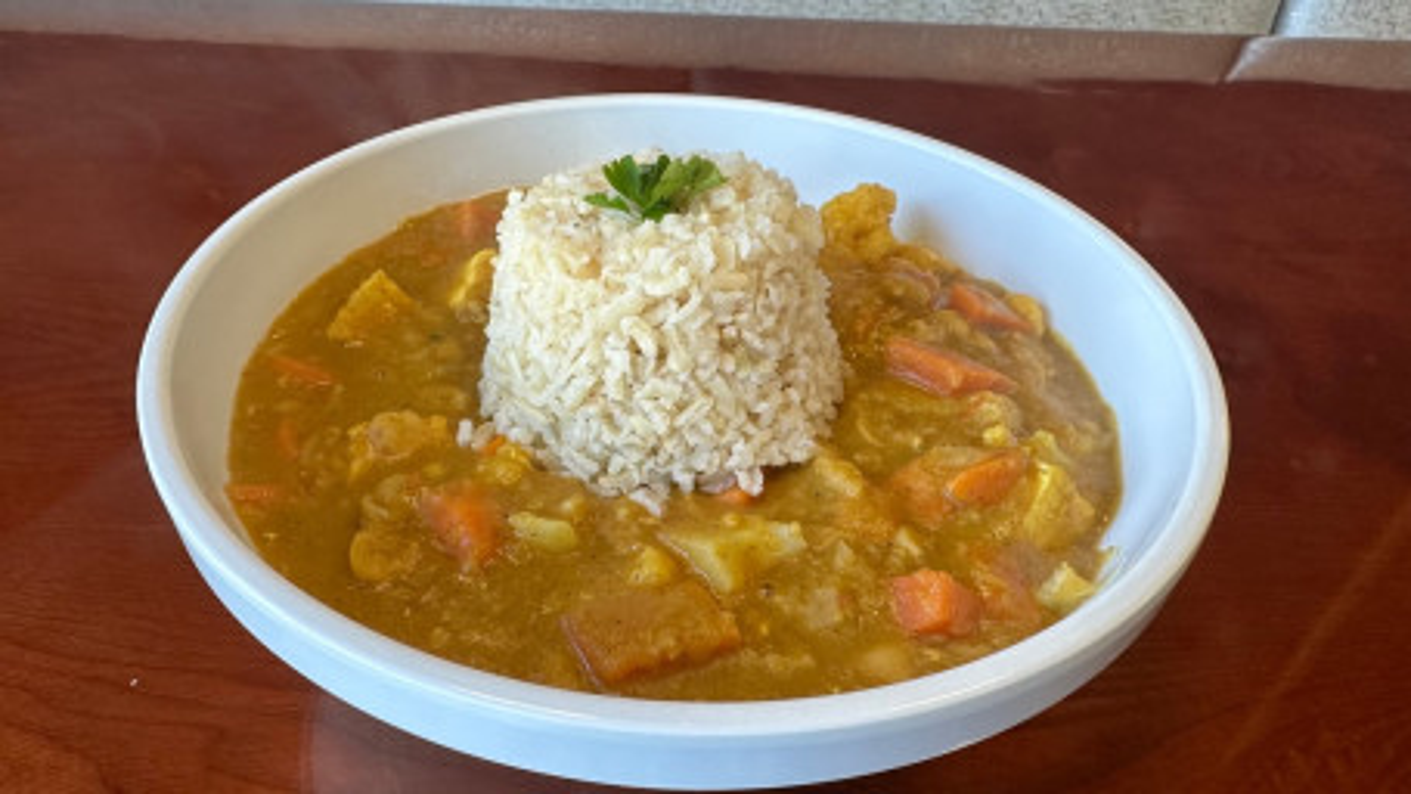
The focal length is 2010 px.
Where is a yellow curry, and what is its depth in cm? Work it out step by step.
Location: (705, 572)
Endpoints: (234, 466), (1114, 504)
Apparent size = √((1114 - 234)² + (504 - 466)²) = 881 px
Physical size ≈ 19.5 cm
Depth = focal length × physical size / apparent size = 2010 × 19.5 / 881 = 44.5 cm
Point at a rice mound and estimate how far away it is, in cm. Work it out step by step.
Location: (662, 333)
Endpoints: (488, 330), (835, 339)
Apparent size = √((835 - 488)² + (339 - 330)²) = 347 px
Physical size ≈ 8.1 cm
Depth = focal length × physical size / apparent size = 2010 × 8.1 / 347 = 46.9 cm
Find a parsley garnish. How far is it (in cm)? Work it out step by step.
Location: (655, 184)
Endpoints: (584, 196), (721, 175)
Apparent size = √((721 - 584)² + (196 - 175)²) = 139 px
Physical size ≈ 3.2 cm
Depth = focal length × physical size / apparent size = 2010 × 3.2 / 139 = 46.3 cm
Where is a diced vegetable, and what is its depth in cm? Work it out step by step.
Location: (649, 631)
Endpoints: (569, 640), (733, 621)
Apparent size = √((733 - 569)² + (640 - 621)²) = 165 px
Physical size ≈ 3.4 cm
Depth = focal length × physical size / apparent size = 2010 × 3.4 / 165 = 41.4 cm
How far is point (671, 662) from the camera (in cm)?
40.4
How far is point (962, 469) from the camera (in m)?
0.45
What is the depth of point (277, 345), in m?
0.48
